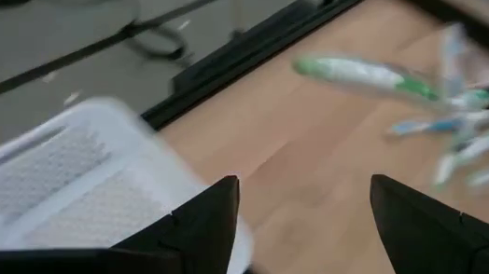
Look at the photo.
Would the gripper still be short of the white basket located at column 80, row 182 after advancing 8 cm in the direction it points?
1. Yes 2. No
1.
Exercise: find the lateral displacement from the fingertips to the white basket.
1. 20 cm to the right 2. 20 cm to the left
2.
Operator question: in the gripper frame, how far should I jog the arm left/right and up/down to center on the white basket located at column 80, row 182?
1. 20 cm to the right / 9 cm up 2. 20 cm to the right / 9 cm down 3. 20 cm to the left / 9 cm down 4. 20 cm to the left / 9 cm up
3.
